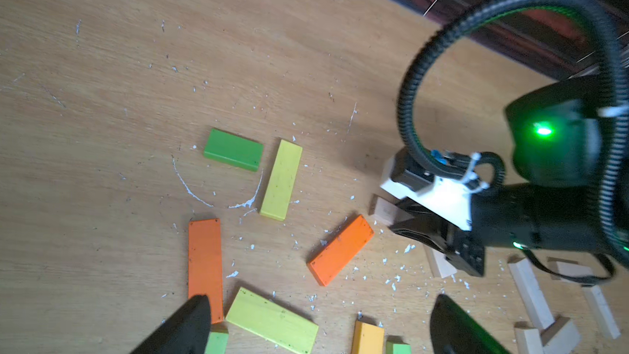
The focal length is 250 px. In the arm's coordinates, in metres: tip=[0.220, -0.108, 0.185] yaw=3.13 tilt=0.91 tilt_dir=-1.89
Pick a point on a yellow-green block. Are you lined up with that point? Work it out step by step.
Yellow-green block: at (256, 314)
Where the gripper would land, going straight down: (249, 286)
Offset right in the picture ≈ 0.006 m
Offset up in the picture ≈ -0.022 m
Picture right, in the arm's axes = (cos(yaw), sin(yaw)) = (cos(3.13), sin(3.13)) = (-1.000, 0.012)
Picture up, in the arm's axes = (-sin(yaw), cos(yaw)) = (-0.012, -1.000)
Move = offset right · picture right + offset up · picture up = 0.006 · (-1.000, 0.012) + (-0.022) · (-0.012, -1.000) = (-0.006, 0.022) m
New position = tip + move = (0.220, -0.108) + (-0.006, 0.022) = (0.214, -0.086) m
Distance to move = √((-0.006)² + 0.022²) = 0.023 m
Lined up (within 0.02 m)? 0.023 ≥ 0.02, so no
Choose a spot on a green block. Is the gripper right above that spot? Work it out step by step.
Green block: at (229, 149)
Where the gripper would land, going straight down: (249, 286)
Offset right in the picture ≈ -0.037 m
Offset up in the picture ≈ 0.132 m
Picture right, in the arm's axes = (cos(yaw), sin(yaw)) = (cos(3.13), sin(3.13)) = (-1.000, 0.012)
Picture up, in the arm's axes = (-sin(yaw), cos(yaw)) = (-0.012, -1.000)
Move = offset right · picture right + offset up · picture up = -0.037 · (-1.000, 0.012) + 0.132 · (-0.012, -1.000) = (0.035, -0.132) m
New position = tip + move = (0.220, -0.108) + (0.035, -0.132) = (0.255, -0.240) m
Distance to move = √(0.035² + (-0.132)²) = 0.137 m
Lined up (within 0.02 m)? 0.137 ≥ 0.02, so no
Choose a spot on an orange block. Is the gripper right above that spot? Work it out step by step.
Orange block: at (346, 245)
Where the gripper would land, going straight down: (249, 286)
Offset right in the picture ≈ 0.105 m
Offset up in the picture ≈ 0.039 m
Picture right, in the arm's axes = (cos(yaw), sin(yaw)) = (cos(3.13), sin(3.13)) = (-1.000, 0.012)
Picture up, in the arm's axes = (-sin(yaw), cos(yaw)) = (-0.012, -1.000)
Move = offset right · picture right + offset up · picture up = 0.105 · (-1.000, 0.012) + 0.039 · (-0.012, -1.000) = (-0.105, -0.038) m
New position = tip + move = (0.220, -0.108) + (-0.105, -0.038) = (0.115, -0.146) m
Distance to move = √((-0.105)² + (-0.038)²) = 0.112 m
Lined up (within 0.02 m)? 0.112 ≥ 0.02, so no
